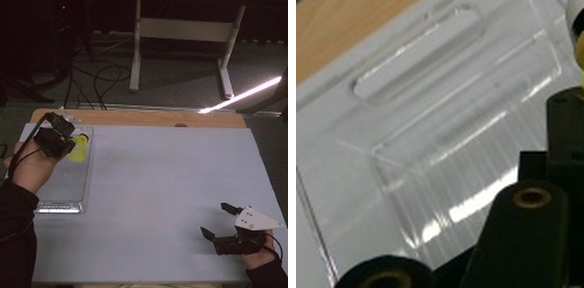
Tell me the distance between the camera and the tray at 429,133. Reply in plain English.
30.3 centimeters or so.
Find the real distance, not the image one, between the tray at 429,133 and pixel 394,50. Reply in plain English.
7.2 centimeters or so.
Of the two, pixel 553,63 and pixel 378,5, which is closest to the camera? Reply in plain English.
Pixel 553,63 is closer to the camera.
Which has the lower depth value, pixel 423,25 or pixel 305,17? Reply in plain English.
Pretty sure it's pixel 423,25.
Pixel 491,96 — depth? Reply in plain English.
Roughly 28.9 centimeters from the viewpoint.
